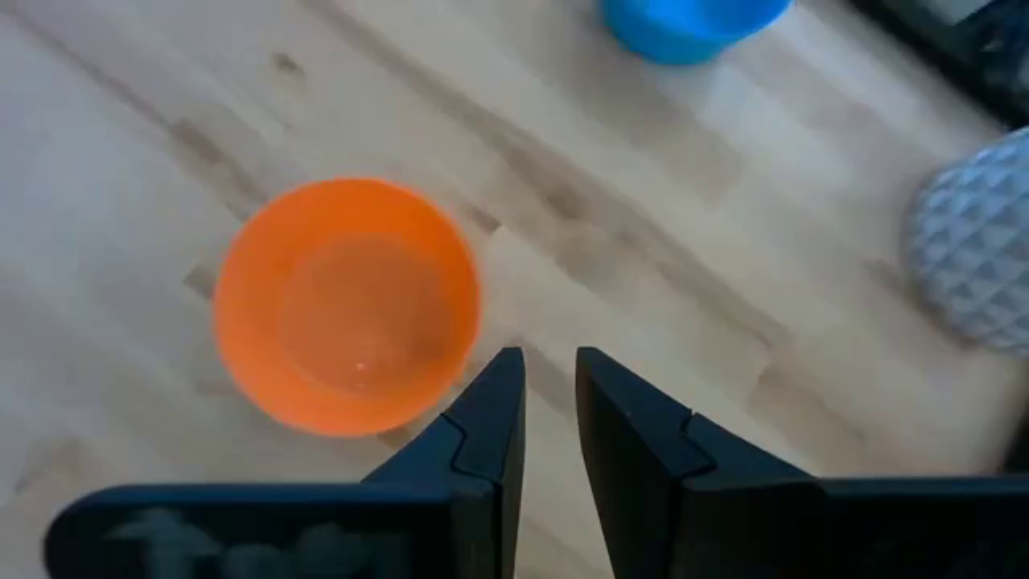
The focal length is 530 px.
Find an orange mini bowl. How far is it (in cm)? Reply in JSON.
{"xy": [348, 290], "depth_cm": 28.0}
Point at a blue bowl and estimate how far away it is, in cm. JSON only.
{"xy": [677, 31], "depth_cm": 28.5}
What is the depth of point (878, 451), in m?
0.301
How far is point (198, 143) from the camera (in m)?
0.285
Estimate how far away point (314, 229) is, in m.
0.269
